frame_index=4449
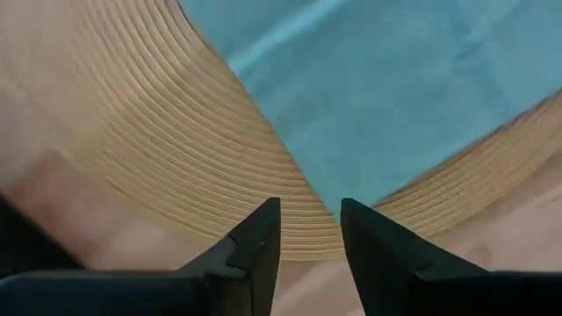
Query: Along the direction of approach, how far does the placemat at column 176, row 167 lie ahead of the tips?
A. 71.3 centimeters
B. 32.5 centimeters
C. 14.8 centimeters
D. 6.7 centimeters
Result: D
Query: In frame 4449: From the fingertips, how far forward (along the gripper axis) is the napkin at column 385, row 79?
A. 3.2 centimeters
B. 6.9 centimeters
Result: B
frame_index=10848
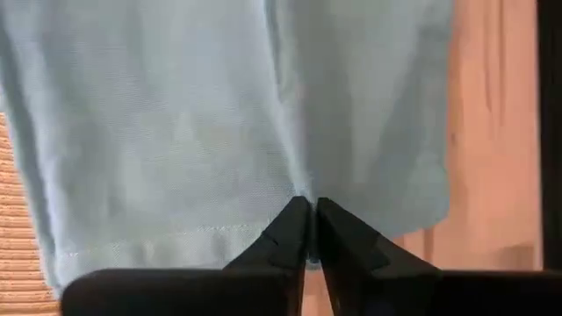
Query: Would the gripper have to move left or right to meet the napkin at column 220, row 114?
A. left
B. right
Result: A
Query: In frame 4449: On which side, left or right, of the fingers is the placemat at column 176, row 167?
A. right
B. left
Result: B
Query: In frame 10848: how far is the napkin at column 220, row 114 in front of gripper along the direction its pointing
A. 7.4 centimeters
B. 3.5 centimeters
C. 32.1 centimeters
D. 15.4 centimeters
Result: B
